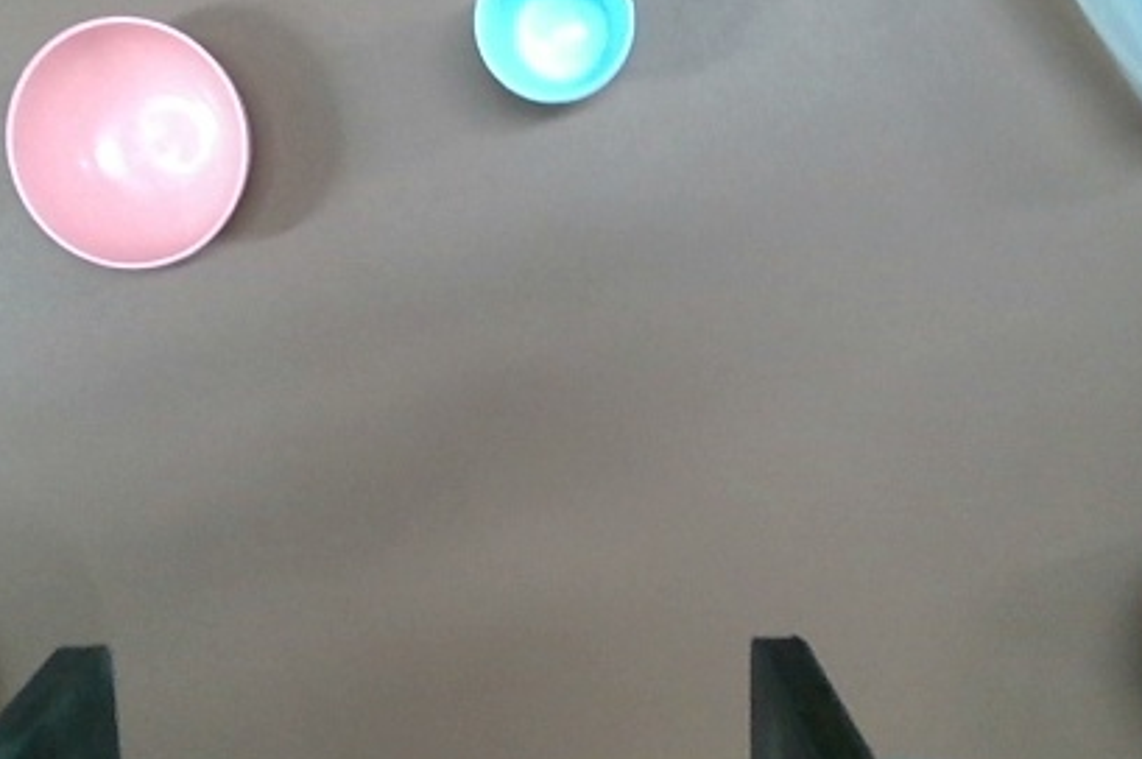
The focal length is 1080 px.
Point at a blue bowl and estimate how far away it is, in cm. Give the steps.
Pixel: (554, 4)
Opposite edges: (476, 20), (632, 20)
Span in pixels = 632 - 476 = 156 px
Actual span ≈ 8.2 cm
Depth = focal length · actual span / span in pixels = 1080 · 8.2 / 156 = 56.8 cm
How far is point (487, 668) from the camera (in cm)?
65.1
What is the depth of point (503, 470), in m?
0.635
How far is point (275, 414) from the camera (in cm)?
64.6
